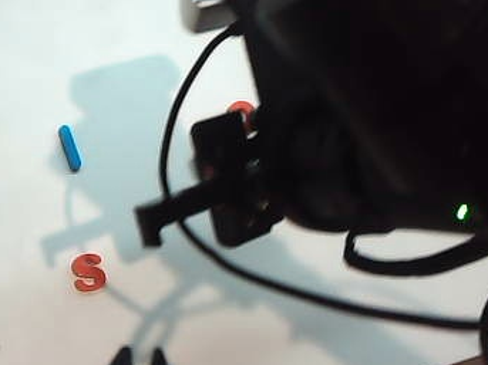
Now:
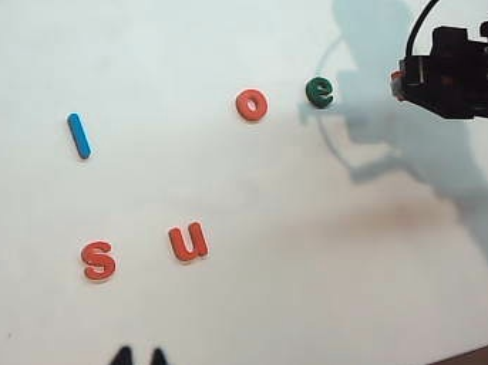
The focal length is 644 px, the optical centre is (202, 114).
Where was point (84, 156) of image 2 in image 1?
[75, 168]
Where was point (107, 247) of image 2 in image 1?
[97, 259]
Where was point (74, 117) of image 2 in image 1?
[65, 128]
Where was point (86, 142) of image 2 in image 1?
[76, 154]
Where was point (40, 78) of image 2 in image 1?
[31, 90]
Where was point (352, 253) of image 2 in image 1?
[341, 264]
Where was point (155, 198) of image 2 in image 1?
hidden
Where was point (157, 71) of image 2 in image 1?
[147, 83]
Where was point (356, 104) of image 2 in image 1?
hidden
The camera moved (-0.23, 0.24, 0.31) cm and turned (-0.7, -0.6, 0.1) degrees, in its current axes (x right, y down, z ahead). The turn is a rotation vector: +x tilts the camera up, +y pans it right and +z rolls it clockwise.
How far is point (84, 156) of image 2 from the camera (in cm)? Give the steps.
Same point in image 1: (75, 168)
Lens distortion: small
Without the rotation = (75, 168) rotated by (0.7, 0.6, -0.1) degrees = (82, 160)
Shift in y = 160 - 156 = 4 px, too small to triangulate
Depth ≈ 43.5 cm
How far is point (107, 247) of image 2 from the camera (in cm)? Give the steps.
Same point in image 1: (97, 259)
Lens distortion: small
Without the rotation = (97, 259) rotated by (0.7, 0.6, -0.1) degrees = (104, 251)
Shift in y = 251 - 247 = 4 px, too small to triangulate
Depth ≈ 42.0 cm
